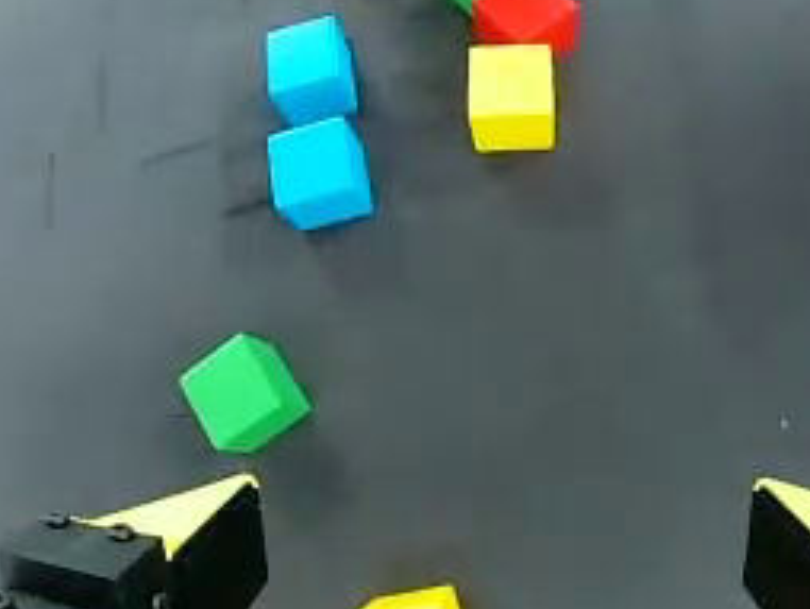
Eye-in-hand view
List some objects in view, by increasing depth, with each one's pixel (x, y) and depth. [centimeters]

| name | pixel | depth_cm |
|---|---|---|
| green cube | [243, 393] | 21.1 |
| blue cube | [320, 180] | 23.2 |
| yellow cube | [511, 87] | 23.6 |
| blue cube | [310, 65] | 24.7 |

